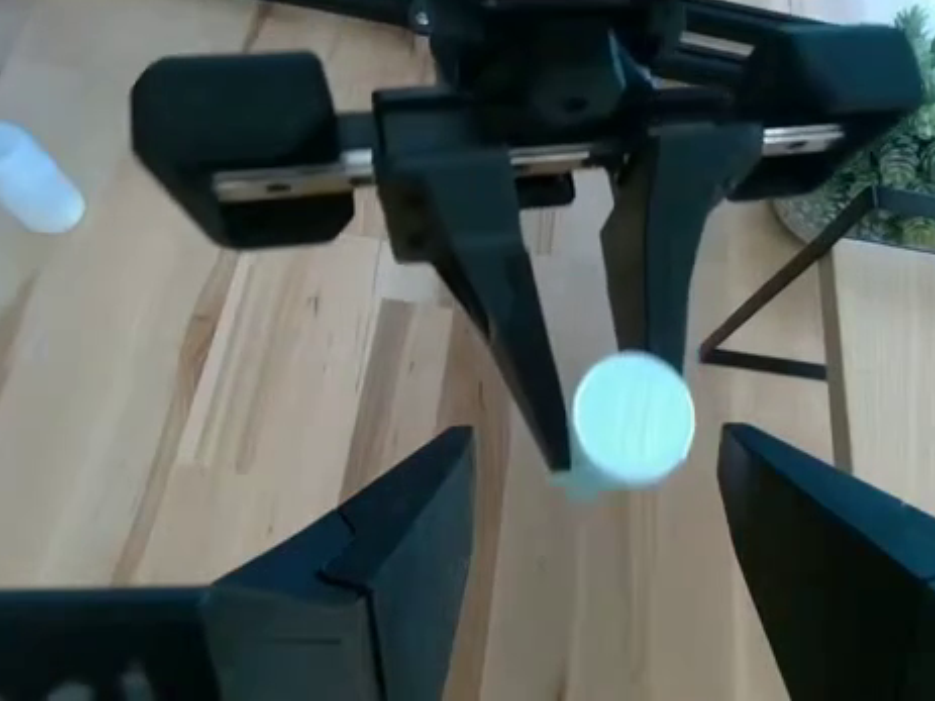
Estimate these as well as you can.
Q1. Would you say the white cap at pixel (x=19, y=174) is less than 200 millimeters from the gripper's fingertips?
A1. No.

